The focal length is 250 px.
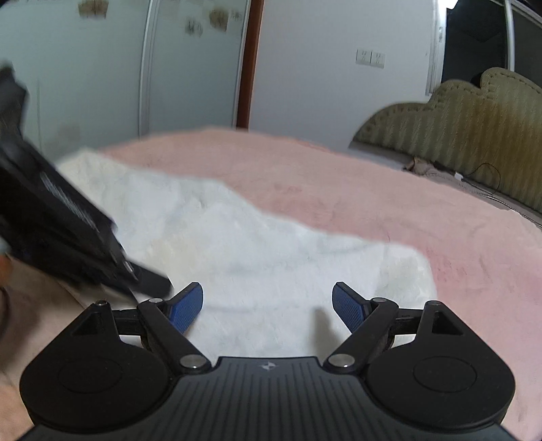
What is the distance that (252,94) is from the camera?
1.590 meters

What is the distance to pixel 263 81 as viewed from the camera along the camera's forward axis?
152.3 centimetres

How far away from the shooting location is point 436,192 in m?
0.575

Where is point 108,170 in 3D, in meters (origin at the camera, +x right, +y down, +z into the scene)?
(-0.278, -0.104, 0.353)

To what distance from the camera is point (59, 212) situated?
8.8cm

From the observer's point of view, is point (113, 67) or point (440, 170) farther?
point (440, 170)

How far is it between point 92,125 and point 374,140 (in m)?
1.463

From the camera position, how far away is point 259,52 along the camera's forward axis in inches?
56.74

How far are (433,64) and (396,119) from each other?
48.4 cm

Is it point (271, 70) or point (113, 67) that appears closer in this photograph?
point (113, 67)

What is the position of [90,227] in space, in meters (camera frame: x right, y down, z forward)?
(-0.086, -0.002, 0.096)

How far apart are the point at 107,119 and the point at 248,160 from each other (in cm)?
69.6

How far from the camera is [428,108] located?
3.739ft

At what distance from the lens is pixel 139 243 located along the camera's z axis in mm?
217

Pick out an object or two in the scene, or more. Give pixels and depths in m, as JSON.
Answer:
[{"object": "olive padded headboard", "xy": [474, 135], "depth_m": 1.048}]

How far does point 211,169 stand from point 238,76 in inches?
54.14

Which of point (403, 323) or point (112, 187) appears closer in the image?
point (403, 323)

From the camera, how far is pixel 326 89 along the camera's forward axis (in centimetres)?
140.2
